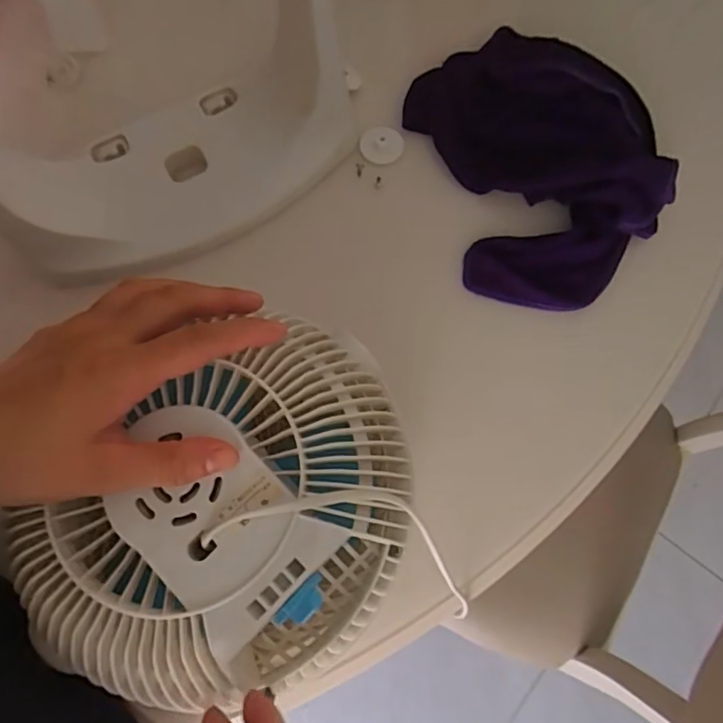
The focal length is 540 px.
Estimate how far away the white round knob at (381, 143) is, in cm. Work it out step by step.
Edge pixels: (359, 146), (404, 146)
Real size ~ 3.8 cm
Apparent size = 404 - 359 = 45 px
Depth = focal length * real size / apparent size = 540 * 3.8 / 45 = 45.6 cm
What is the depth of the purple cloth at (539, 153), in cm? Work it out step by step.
Edge pixels: (455, 53), (594, 302)
Real size ~ 22.3 cm
Apparent size = sqrt((594 - 455)**2 + (302 - 53)**2) = 285 px
Depth = focal length * real size / apparent size = 540 * 22.3 / 285 = 42.3 cm
